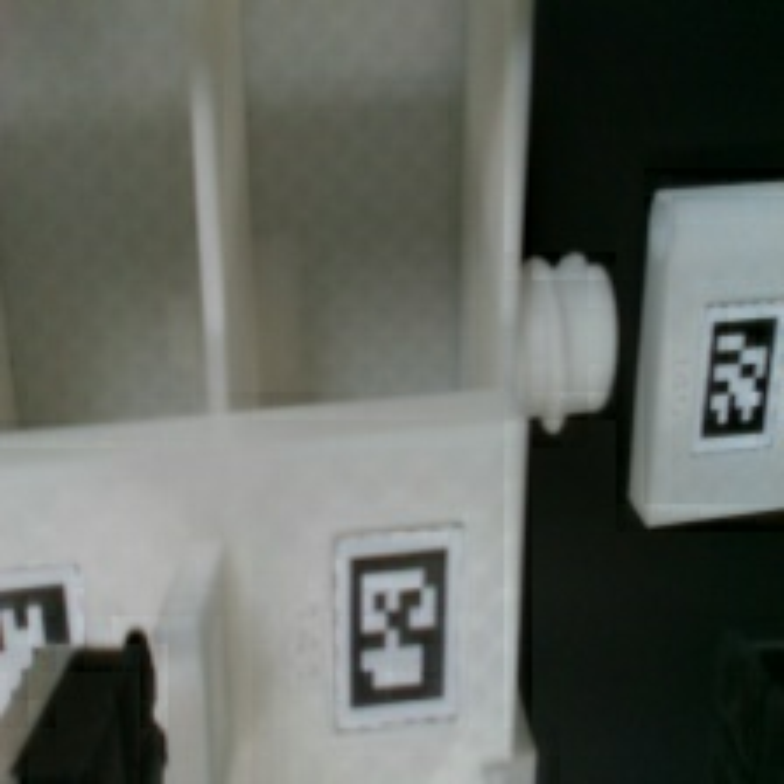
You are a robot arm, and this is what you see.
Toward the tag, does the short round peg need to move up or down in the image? down
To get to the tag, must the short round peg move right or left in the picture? left
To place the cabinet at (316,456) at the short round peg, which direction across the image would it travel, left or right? right
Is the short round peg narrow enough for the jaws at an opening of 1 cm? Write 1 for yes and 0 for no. 0
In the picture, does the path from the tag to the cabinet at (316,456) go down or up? up
